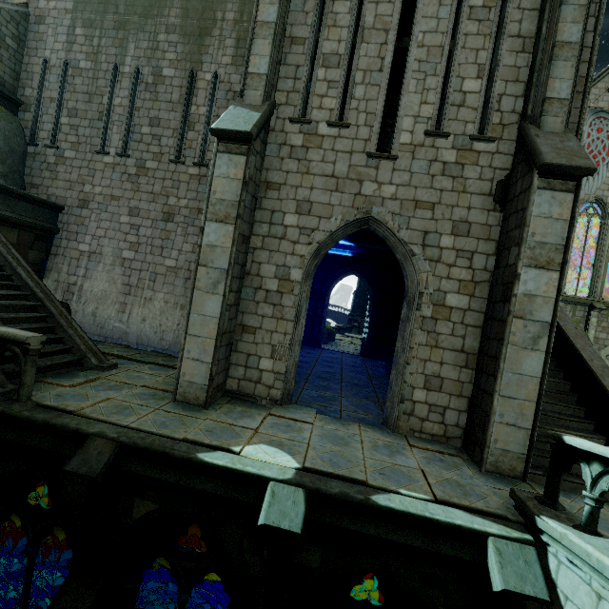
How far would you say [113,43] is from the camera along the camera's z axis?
12078 millimetres

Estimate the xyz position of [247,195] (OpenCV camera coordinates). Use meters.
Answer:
(-1.31, -2.52, 7.05)

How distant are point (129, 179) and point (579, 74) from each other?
542 inches

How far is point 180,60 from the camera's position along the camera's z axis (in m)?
11.7

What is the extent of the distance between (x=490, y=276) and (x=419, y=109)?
14.1 ft

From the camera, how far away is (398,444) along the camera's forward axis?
6.64m

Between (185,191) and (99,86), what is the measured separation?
228 inches

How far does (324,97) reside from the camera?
7.56 metres

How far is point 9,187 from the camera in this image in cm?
999

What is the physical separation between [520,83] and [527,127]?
1399 millimetres

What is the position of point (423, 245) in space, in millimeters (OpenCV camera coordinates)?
(2840, -1392, 7242)

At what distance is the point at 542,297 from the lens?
19.5 ft

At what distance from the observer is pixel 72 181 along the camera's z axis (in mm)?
12078

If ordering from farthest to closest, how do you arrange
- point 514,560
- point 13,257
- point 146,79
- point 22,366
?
point 146,79
point 13,257
point 22,366
point 514,560

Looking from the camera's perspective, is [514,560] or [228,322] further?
[228,322]

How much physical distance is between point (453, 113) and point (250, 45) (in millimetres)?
5161

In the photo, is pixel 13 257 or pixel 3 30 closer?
pixel 13 257

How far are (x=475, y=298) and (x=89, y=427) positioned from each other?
818 cm

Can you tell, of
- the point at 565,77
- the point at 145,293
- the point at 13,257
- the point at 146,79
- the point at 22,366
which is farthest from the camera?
the point at 146,79

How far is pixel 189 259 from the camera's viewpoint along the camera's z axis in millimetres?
11133

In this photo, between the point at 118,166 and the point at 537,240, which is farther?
the point at 118,166

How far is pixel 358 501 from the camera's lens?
4.53 metres

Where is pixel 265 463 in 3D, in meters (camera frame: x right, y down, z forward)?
(-0.64, 2.63, 5.02)
